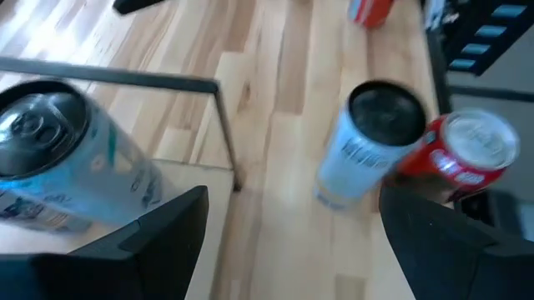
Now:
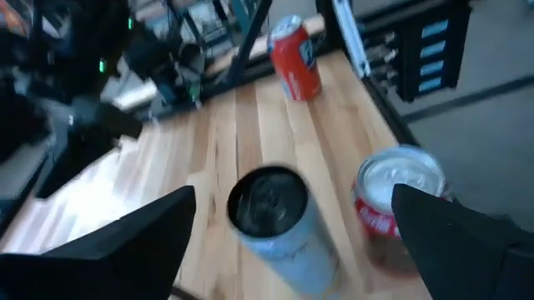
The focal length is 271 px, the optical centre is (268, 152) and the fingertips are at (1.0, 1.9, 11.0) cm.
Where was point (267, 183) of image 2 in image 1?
[393, 100]
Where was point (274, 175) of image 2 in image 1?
[403, 98]
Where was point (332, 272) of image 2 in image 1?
[365, 191]
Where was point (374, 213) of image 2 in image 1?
[448, 157]
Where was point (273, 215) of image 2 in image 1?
[383, 127]
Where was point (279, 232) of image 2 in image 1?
[381, 142]
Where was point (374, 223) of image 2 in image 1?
[442, 165]
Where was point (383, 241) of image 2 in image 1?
[429, 179]
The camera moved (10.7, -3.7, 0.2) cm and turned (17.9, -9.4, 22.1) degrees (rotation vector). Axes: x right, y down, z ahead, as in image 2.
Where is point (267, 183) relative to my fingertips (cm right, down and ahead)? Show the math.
In image 1: (393, 100)
Lens distortion: small
Without the rotation = (393, 100) rotated by (-17.9, 9.4, -22.1) degrees = (430, 129)
Parallax in x = 430 - 267 = 163 px
Pixels from centre = 430 - 268 = 162 px
Depth = (focal length * move right - pixels from centre * move ahead) / parallax = (271 * 10.7 - 162 * 0.2) / 163 = (2899.7 - 32.4) / 163 = 2867.3 / 163 = 17.6 cm
Right of the camera = (x - centre x) * depth / focal length = (267 - 268) * 17.6 / 271 = -0.1 cm
Down from the camera = (y - centre y) * depth / focal length = (183 - 152) * 17.6 / 271 = 2.0 cm
Offset = (right, down, depth) - fingertips = (-0.1, 2.0, 17.6) - (1.0, 1.9, 11.0) = (-1.1, 0.1, 6.6) cm
Between the fingers? no
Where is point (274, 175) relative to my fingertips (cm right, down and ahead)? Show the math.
In image 1: (403, 98)
Lens distortion: small
Without the rotation = (403, 98) rotated by (-17.9, 9.4, -22.1) degrees = (439, 123)
Parallax in x = 439 - 274 = 165 px
Pixels from centre = 439 - 268 = 171 px
Depth = (focal length * move right - pixels from centre * move ahead) / parallax = (271 * 10.7 - 171 * 0.2) / 165 = (2899.7 - 34.2) / 165 = 2865.5 / 165 = 17.4 cm
Right of the camera = (x - centre x) * depth / focal length = (274 - 268) * 17.4 / 271 = 0.4 cm
Down from the camera = (y - centre y) * depth / focal length = (175 - 152) * 17.4 / 271 = 1.5 cm
Offset = (right, down, depth) - fingertips = (0.4, 1.5, 17.4) - (1.0, 1.9, 11.0) = (-0.6, -0.4, 6.4) cm
Between the fingers? no
